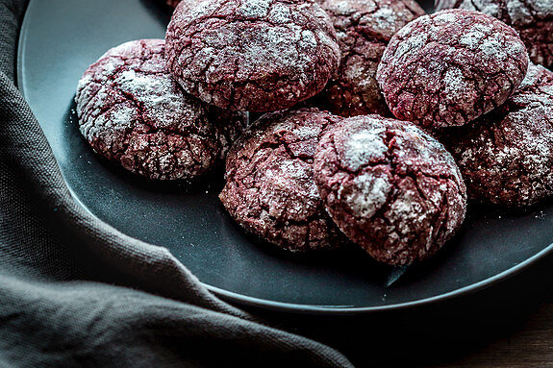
how far away is the black ceramic plate at pixel (191,216) from the camera in this shot
[cm] Round it. Just the number.

51

Give the depth of the red velvet crinkle cookie at pixel (251,45) relative to the camera. [cm] Round it. Just the number.

51

